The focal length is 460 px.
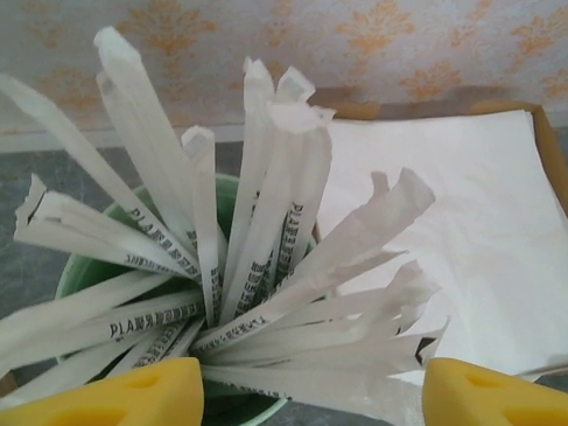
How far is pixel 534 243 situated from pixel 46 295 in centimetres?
35.5

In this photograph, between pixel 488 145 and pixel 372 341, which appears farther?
pixel 488 145

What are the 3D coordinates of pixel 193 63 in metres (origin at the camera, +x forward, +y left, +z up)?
(0.328, 0.064, 0.106)

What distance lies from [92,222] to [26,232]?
0.029 metres

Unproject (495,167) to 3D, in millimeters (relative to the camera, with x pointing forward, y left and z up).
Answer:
(361, -170, 37)

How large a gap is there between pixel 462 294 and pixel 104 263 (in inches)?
9.26

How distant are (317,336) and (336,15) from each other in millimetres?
227

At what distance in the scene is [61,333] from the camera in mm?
154

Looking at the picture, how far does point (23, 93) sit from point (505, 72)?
379 millimetres

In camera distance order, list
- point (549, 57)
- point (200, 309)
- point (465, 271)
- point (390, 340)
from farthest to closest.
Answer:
point (549, 57)
point (465, 271)
point (200, 309)
point (390, 340)

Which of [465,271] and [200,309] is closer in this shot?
[200,309]

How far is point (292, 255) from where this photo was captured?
196 millimetres

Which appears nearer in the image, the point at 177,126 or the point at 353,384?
the point at 353,384

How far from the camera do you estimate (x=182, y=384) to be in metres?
0.082

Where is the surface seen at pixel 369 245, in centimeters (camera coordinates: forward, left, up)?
(15.5, -2.9, -1.1)

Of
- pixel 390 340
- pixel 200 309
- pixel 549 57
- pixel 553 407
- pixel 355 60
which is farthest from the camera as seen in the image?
pixel 549 57

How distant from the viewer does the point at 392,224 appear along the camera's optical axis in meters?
0.150

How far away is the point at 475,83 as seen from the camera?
401 mm

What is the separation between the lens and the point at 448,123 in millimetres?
372

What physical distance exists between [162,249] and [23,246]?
0.591 feet

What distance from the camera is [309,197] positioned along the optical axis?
0.174m

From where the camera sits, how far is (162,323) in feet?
0.676

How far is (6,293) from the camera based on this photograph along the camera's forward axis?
316 millimetres
